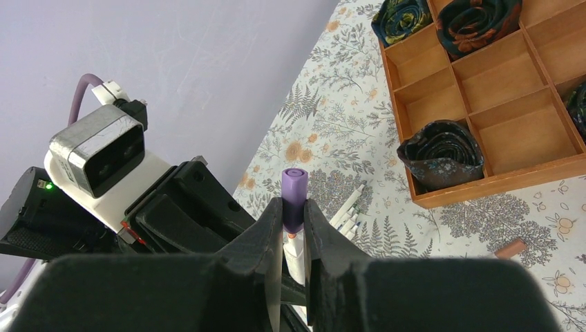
Vertical direction of the wooden tray seen at x=497, y=90 from the purple pen cap seen at x=294, y=186 in the frame: up
the purple pen cap seen at x=294, y=186 is the destination; in depth from the camera, the wooden tray seen at x=497, y=90 goes closer
Carrying the purple pen cap seen at x=294, y=186 to the wooden tray seen at x=497, y=90 means a horizontal move to the right in the frame.
